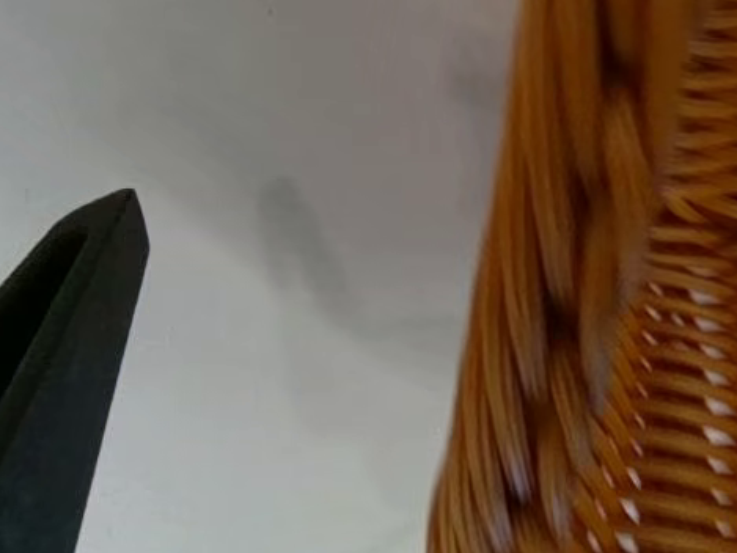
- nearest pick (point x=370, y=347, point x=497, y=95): point x=497, y=95
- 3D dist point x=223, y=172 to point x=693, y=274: 91 mm
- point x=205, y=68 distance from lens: 169 mm
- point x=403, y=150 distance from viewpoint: 181 mm
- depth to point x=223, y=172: 182 mm
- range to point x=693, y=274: 193 mm
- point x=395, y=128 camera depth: 178 mm
